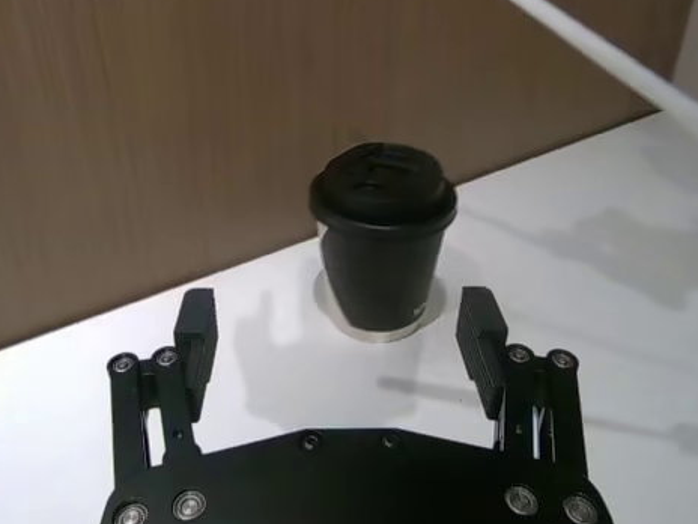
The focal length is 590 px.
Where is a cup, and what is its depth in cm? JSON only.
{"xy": [382, 237], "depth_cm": 33.1}
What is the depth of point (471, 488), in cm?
11.1
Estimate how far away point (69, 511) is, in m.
0.275
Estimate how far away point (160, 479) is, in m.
0.116
